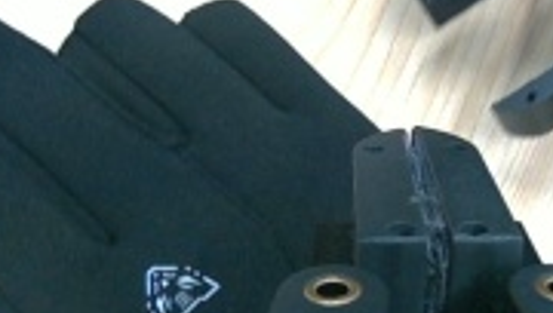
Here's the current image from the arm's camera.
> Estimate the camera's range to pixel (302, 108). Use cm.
About 20.6 centimetres from the camera.
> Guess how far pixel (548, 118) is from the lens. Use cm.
Roughly 19.2 centimetres.
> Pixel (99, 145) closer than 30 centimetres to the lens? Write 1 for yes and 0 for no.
1
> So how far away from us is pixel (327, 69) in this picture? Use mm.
Looks like 229 millimetres.
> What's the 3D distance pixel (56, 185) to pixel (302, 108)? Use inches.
About 2.9 inches apart.
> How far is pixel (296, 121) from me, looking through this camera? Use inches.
I'd say 7.9 inches.
